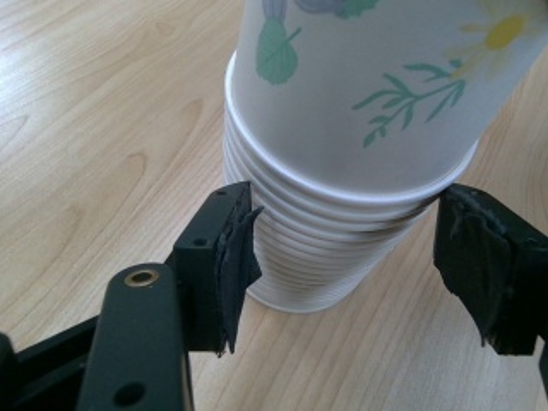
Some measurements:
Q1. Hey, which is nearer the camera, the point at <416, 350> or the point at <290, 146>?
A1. The point at <290, 146>.

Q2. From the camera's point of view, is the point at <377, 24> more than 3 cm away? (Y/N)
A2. Y.

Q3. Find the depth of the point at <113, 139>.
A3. 21.1 cm.

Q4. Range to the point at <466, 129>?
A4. 7.6 cm.

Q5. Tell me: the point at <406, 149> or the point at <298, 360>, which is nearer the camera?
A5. The point at <406, 149>.

